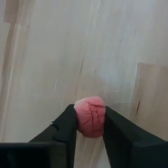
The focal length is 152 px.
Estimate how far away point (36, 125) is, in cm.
12.5
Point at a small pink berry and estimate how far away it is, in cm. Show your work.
Pixel: (90, 116)
Endpoints: (88, 97), (94, 137)
Apparent size = sqrt((94 - 88)**2 + (137 - 97)**2) = 40 px
Actual size ~ 2.6 cm
Depth = focal length * actual size / apparent size = 152 * 2.6 / 40 = 9.9 cm
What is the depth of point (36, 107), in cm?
12.6
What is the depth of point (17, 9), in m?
0.132
